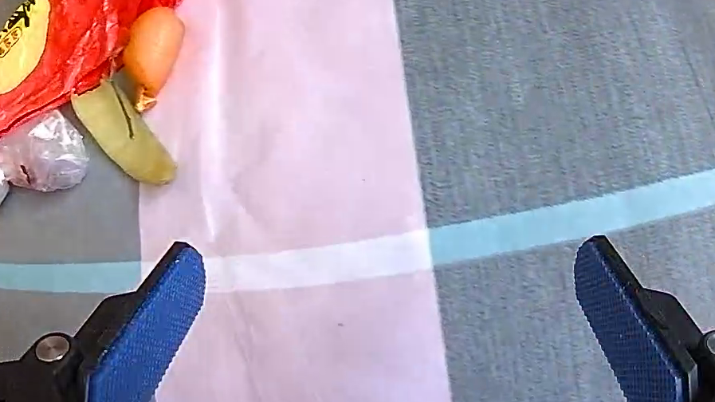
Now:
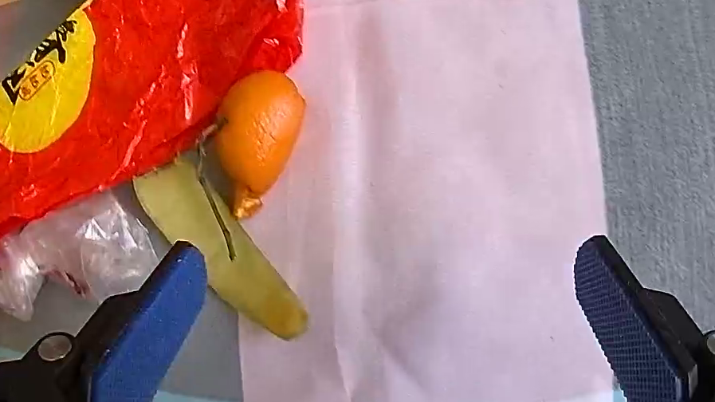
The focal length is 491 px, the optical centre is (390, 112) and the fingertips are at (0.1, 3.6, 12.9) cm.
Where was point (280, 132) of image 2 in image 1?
[165, 47]
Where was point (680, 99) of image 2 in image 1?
out of view
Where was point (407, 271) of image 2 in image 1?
[252, 137]
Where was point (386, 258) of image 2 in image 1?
[237, 129]
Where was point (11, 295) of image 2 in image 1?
out of view
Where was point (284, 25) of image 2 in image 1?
out of view
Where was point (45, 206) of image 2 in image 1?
[10, 123]
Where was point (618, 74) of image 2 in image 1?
out of view
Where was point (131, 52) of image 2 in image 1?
[73, 12]
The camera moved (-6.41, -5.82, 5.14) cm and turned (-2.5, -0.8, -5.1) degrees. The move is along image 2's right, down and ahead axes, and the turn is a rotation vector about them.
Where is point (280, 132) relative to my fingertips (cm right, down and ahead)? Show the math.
Match in image 1: (165, 47)
Lens distortion: too large to triangulate
Depth by eye ~ 16.3 cm
Right of the camera = (x - centre x) * depth / focal length = (280 - 390) * 16.3 / 491 = -3.7 cm
Down from the camera = (y - centre y) * depth / focal length = (132 - 112) * 16.3 / 491 = 0.7 cm
Offset = (right, down, depth) - fingertips = (-3.7, 0.7, 16.3) - (0.1, 3.6, 12.9) = (-3.8, -2.9, 3.4) cm
Between the fingers? no
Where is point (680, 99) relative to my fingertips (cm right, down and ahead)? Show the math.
Match in image 1: out of view, so can't triangulate
Depth by eye ~ 16.1 cm
Right of the camera ~ 10.9 cm
Down from the camera ~ -0.5 cm
Offset = (right, down, depth) - fingertips = (10.9, -0.5, 16.1) - (0.1, 3.6, 12.9) = (10.8, -4.1, 3.2) cm
Between the fingers? no
